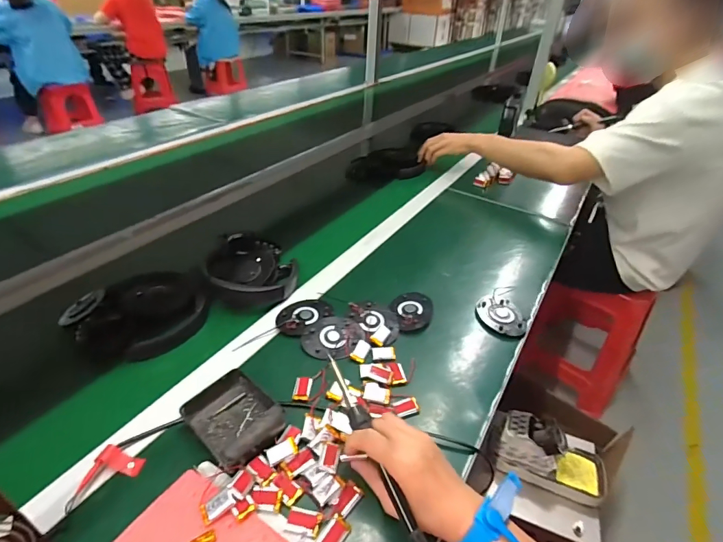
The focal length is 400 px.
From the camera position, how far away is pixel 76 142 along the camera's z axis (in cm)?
120.1

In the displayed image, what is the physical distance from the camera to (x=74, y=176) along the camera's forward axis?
0.96 meters

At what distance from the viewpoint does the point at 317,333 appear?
0.56 metres

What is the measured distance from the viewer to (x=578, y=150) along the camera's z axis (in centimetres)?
90.6

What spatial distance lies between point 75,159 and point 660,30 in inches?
65.29

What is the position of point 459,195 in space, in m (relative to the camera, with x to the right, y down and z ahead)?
(0.237, -0.181, 0.963)

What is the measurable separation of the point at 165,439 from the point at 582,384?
4.560ft

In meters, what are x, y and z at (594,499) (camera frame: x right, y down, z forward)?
(0.316, 0.310, 0.541)

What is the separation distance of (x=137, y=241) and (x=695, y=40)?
1337 mm

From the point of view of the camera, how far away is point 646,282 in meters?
1.12

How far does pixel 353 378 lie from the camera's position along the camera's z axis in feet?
1.66

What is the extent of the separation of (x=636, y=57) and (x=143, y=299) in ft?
4.56

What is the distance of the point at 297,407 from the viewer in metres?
0.47

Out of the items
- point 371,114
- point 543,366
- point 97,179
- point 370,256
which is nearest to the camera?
point 370,256

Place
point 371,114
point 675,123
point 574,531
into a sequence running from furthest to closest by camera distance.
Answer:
1. point 371,114
2. point 675,123
3. point 574,531

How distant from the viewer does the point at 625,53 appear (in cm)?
116.5

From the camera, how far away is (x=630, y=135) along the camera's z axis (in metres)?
0.99

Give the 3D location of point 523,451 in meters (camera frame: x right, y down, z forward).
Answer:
(0.226, 0.252, 0.560)

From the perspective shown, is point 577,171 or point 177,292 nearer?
point 177,292

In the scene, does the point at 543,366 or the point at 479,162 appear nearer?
the point at 479,162

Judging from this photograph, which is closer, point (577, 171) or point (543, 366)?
point (577, 171)

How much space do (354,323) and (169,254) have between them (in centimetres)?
111.1

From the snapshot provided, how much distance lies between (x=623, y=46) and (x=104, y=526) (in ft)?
5.13
